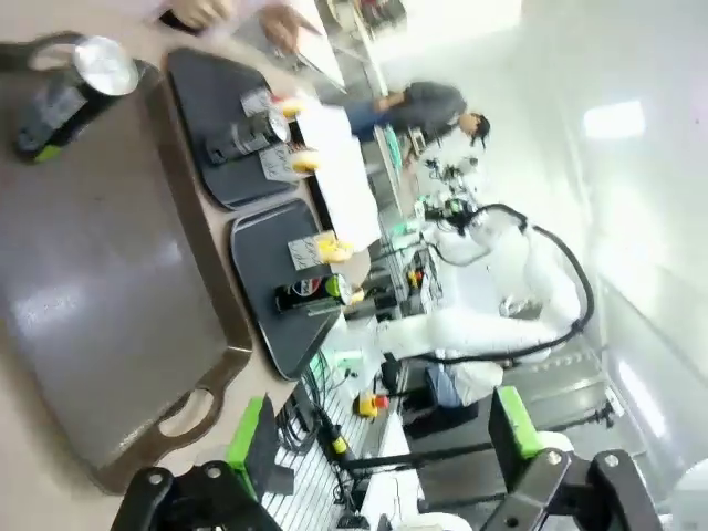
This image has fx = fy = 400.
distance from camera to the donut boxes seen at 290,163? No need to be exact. about 69 centimetres
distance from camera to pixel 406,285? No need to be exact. about 310 centimetres
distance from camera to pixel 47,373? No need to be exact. about 23 centimetres
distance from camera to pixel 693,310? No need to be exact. about 238 centimetres
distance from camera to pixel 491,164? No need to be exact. about 407 centimetres
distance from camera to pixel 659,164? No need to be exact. about 241 centimetres
